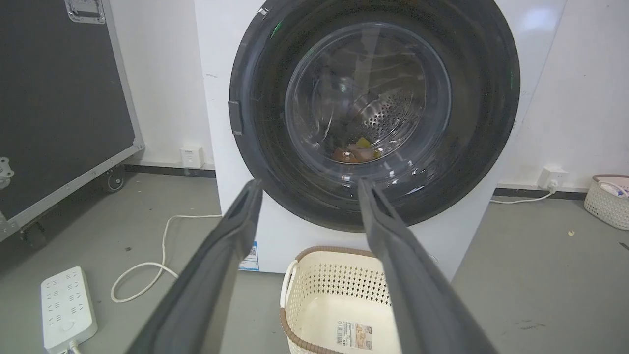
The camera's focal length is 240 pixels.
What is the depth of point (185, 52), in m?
0.949
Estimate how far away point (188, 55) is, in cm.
95.3
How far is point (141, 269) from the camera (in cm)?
70.2
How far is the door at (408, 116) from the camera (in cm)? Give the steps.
True size: about 48.8 cm
Edge pixels: (231, 116), (515, 116)
Size in pixels = 515 - 231 = 284 px
Distance from the camera = focal length * true size / size in pixels = 240 * 48.8 / 284 = 41.2 cm
